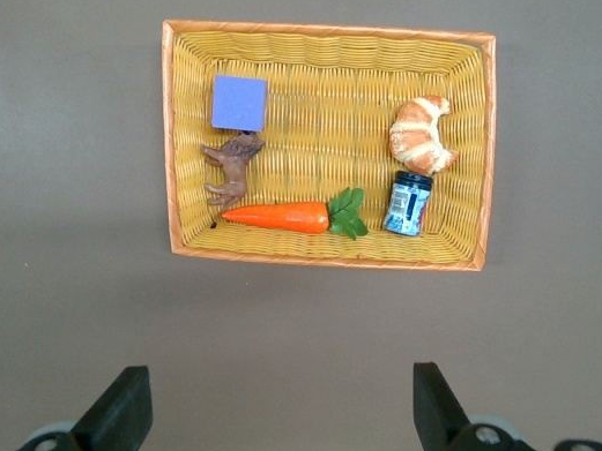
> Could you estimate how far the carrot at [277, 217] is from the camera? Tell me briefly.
Looking through the camera, the carrot at [277, 217] is about 58.9cm away.
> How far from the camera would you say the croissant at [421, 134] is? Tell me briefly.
The range from the camera to the croissant at [421, 134] is 54.3cm.
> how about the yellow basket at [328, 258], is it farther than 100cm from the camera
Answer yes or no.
No
